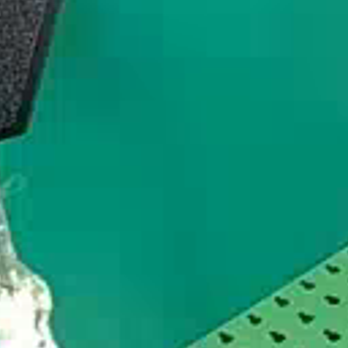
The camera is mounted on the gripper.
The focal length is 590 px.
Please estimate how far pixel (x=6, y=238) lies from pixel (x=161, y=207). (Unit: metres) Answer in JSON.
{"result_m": 0.419}
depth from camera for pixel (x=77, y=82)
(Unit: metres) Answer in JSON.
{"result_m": 0.651}
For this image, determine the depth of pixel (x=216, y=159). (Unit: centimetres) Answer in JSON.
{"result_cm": 76.8}
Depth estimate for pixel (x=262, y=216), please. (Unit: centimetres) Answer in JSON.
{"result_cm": 83.0}
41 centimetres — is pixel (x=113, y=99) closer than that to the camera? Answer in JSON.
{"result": false}
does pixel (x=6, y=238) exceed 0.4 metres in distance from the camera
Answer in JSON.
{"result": false}
